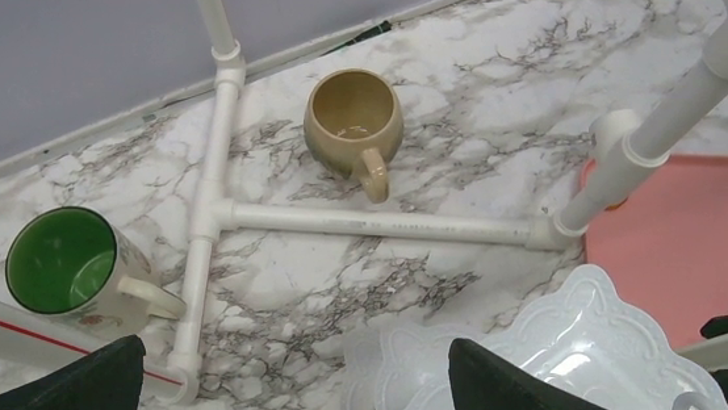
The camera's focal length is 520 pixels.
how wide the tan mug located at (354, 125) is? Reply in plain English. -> The width of the tan mug located at (354, 125) is 9.9 cm.
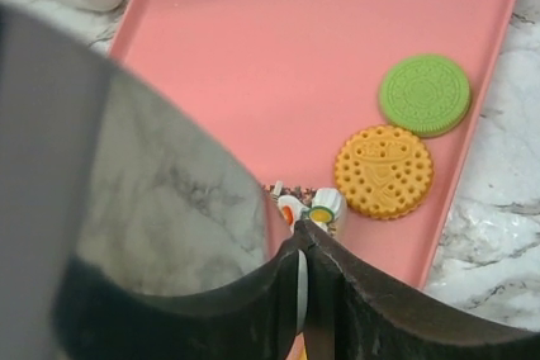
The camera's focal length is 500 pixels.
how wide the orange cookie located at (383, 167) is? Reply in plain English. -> The width of the orange cookie located at (383, 167) is 4.7 cm.
